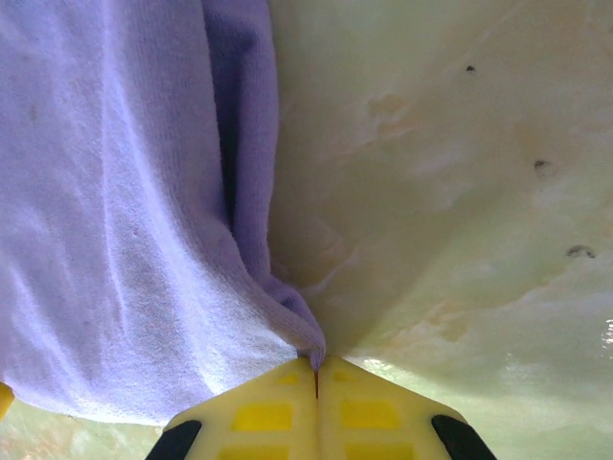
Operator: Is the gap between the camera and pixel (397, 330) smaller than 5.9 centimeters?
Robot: Nope.
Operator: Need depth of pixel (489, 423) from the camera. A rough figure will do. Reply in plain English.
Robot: Roughly 9 centimeters from the viewpoint.
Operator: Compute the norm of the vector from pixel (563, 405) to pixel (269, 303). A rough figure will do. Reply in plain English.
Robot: It's about 7 centimeters.
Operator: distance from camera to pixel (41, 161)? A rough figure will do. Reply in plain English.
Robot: Somewhere near 12 centimeters.
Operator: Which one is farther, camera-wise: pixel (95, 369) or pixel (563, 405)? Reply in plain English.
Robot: Pixel (95, 369) sits farther back.
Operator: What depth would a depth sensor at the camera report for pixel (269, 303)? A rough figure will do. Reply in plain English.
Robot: That's 9 centimeters.
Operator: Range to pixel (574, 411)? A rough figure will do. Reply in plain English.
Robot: It's roughly 8 centimeters from the lens.
